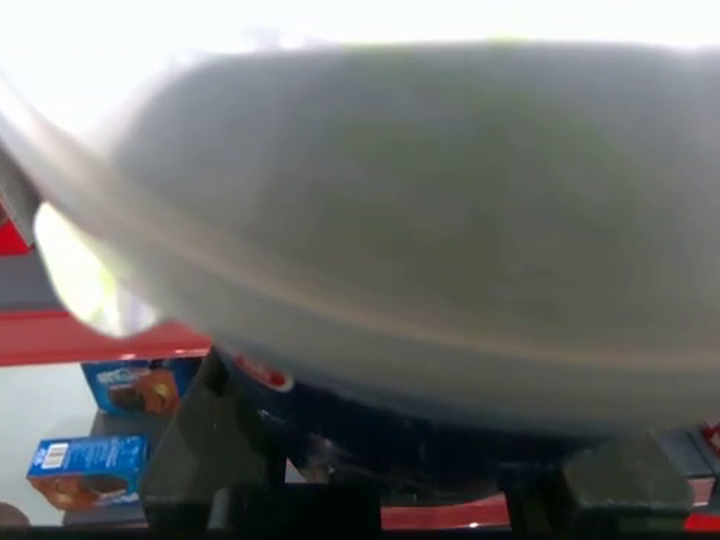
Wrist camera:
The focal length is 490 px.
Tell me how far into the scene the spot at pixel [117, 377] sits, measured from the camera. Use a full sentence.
The spot at pixel [117, 377] is at a depth of 26.7 inches.
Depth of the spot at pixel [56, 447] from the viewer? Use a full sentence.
The spot at pixel [56, 447] has a depth from the camera of 24.1 inches.
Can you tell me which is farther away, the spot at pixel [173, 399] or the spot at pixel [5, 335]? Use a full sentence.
For the spot at pixel [173, 399] versus the spot at pixel [5, 335], the deeper object is the spot at pixel [173, 399].
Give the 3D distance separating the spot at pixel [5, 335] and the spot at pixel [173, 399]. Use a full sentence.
A straight line from the spot at pixel [5, 335] to the spot at pixel [173, 399] would be 14.1 inches long.
